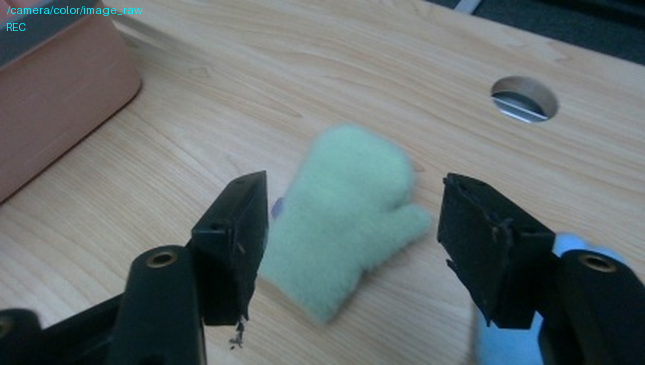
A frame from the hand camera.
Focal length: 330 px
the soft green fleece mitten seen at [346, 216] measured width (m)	0.07
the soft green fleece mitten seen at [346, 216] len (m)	0.11
